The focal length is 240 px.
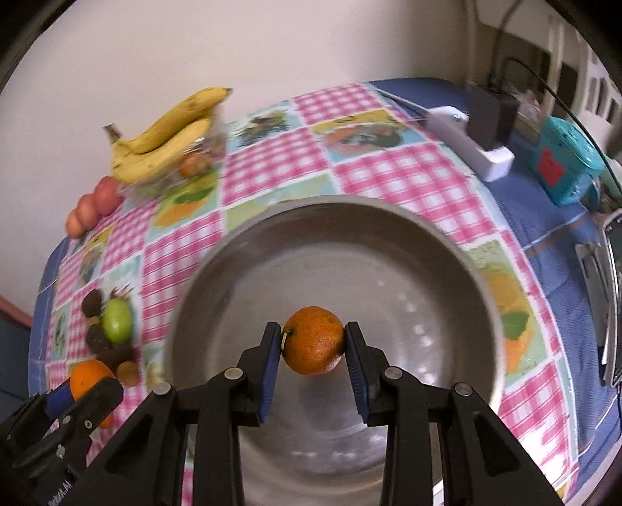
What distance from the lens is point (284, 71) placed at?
308 millimetres

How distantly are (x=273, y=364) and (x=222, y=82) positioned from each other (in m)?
0.436

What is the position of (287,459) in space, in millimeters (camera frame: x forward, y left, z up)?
(128, 16, -135)

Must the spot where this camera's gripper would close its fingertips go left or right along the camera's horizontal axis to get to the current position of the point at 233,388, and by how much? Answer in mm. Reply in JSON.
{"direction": "left", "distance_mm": 25}

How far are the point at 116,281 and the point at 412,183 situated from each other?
0.377 metres

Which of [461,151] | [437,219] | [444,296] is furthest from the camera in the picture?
[461,151]

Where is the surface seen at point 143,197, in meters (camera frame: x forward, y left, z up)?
(0.294, 0.258, 0.108)

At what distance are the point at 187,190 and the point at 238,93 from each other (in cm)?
20.9

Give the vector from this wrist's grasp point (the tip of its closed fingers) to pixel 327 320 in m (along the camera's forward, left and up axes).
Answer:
(-0.022, -0.007, 0.012)

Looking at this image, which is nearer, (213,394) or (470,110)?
(213,394)

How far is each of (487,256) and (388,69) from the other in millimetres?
403

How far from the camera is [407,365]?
5.62 inches

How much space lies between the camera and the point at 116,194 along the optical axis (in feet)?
1.108

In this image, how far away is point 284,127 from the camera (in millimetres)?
308

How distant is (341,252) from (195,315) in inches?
5.06

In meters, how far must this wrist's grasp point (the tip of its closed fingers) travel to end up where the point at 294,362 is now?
0.027

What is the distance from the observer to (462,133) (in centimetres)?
19.4

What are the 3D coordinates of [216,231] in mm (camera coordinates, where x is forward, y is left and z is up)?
(229, 95, 37)

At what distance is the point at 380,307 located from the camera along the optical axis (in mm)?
166

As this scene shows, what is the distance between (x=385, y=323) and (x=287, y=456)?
121mm

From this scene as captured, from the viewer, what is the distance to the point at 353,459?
0.396ft

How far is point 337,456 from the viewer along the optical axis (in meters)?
0.124

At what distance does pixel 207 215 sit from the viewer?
0.243 m

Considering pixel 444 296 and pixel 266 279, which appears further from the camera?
pixel 266 279

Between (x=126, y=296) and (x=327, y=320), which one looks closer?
(x=327, y=320)

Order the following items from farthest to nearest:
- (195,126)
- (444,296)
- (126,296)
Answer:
(195,126)
(126,296)
(444,296)

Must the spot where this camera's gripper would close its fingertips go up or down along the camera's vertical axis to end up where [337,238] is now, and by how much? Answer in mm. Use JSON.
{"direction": "up", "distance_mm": 60}
